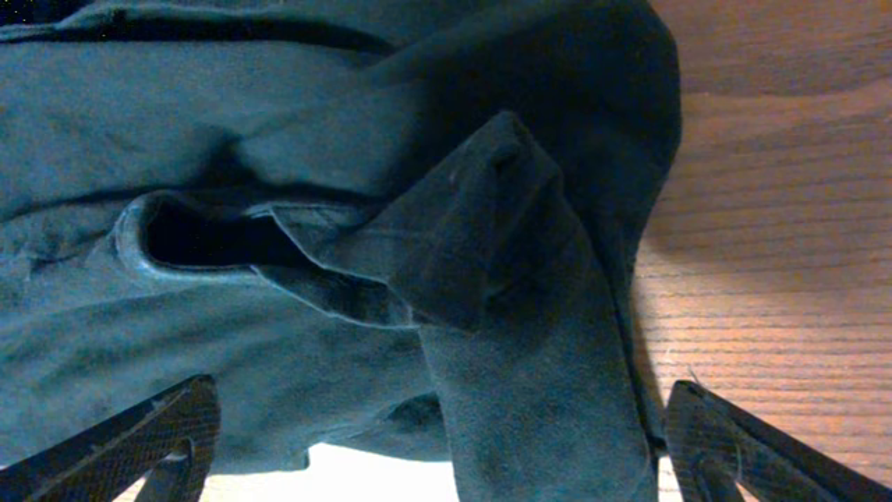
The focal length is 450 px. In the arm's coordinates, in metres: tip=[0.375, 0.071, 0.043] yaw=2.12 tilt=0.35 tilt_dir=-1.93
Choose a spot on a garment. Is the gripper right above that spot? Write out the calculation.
Garment: pixel (329, 187)
Where the gripper would land: (456, 380)
Error right in the picture ≈ -0.049 m
Error up in the picture ≈ 0.045 m
Picture right, in the arm's axes = (cos(yaw), sin(yaw)) = (cos(2.12), sin(2.12)) = (-0.522, 0.853)
Picture up, in the arm's axes = (-sin(yaw), cos(yaw)) = (-0.853, -0.522)
Move = error right × picture right + error up × picture up = -0.049 × (-0.522, 0.853) + 0.045 × (-0.853, -0.522) = (-0.013, -0.065) m
Target = tip + move = (0.375, 0.071) + (-0.013, -0.065) = (0.362, 0.006) m
Length of the move = √((-0.013)² + (-0.065)²) = 0.066 m
Lined up (within 0.02 m)? 0.066 ≥ 0.02, so no
